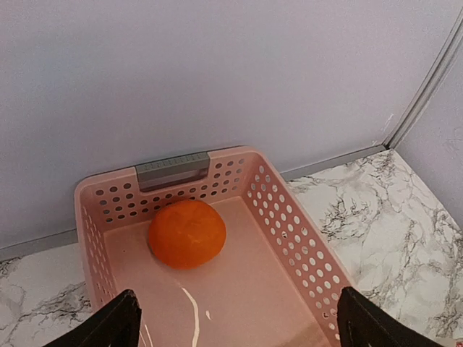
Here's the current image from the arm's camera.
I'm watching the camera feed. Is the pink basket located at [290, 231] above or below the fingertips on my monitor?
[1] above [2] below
1
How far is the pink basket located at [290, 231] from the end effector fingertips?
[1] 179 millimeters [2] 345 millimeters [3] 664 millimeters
1
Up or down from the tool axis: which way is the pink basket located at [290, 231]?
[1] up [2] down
2
